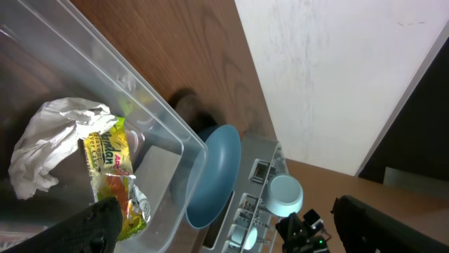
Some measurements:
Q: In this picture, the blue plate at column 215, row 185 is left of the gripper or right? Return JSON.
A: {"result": "left"}
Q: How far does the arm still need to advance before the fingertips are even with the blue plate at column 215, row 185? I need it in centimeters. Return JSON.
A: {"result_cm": 33.1}
